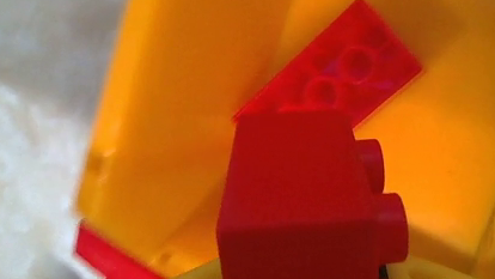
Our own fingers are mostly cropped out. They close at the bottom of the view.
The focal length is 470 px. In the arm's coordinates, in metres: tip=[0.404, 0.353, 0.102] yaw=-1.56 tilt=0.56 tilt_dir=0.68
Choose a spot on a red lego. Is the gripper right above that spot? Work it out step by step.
Red lego: pixel (299, 237)
Going straight down, the gripper lands at: (404, 189)
Gap right in the picture ≈ 0.011 m (as if seen from straight overhead; perspective puts the point's pixel left of the landing spot)
Gap up in the picture ≈ 0.021 m (as if seen from straight overhead; perspective puts the point's pixel below the landing spot)
Picture right, in the arm's axes = (cos(yaw), sin(yaw)) = (cos(-1.56), sin(-1.56)) = (0.011, -1.000)
Picture up, in the arm's axes = (-sin(yaw), cos(yaw)) = (1.000, 0.011)
Move = gap right × picture right + gap up × picture up = 0.011 × (0.011, -1.000) + 0.021 × (1.000, 0.011) = (0.021, -0.011) m
Target = tip + move = (0.404, 0.353) + (0.021, -0.011) = (0.425, 0.342) m
Length of the move = √(0.021² + (-0.011)²) = 0.024 m
Lined up (within 0.02 m)? 0.024 ≥ 0.02, so no
